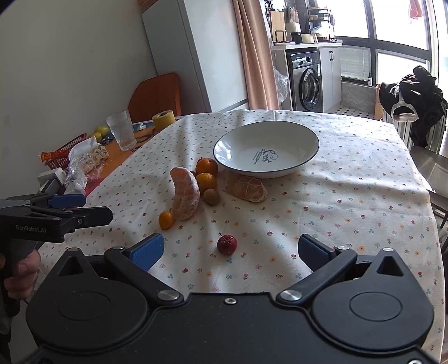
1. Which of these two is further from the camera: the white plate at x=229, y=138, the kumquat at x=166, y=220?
The white plate.
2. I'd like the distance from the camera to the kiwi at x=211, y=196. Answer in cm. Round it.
Depth: 33 centimeters.
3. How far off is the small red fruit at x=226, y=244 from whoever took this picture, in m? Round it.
Estimated at 0.25 meters.
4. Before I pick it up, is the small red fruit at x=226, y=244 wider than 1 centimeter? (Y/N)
Y
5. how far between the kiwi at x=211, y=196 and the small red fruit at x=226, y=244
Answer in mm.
Roughly 101 millimeters.
